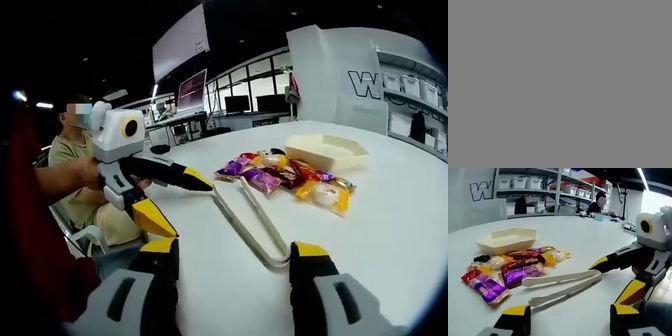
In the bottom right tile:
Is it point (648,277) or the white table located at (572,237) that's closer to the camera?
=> point (648,277)
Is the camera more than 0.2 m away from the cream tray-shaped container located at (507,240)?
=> Yes
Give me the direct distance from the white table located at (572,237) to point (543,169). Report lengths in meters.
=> 2.337
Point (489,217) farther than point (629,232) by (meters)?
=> 0.198
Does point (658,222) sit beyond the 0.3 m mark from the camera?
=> No
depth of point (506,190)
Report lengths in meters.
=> 1.637
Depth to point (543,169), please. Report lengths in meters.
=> 1.904
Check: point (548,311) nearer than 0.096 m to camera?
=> No
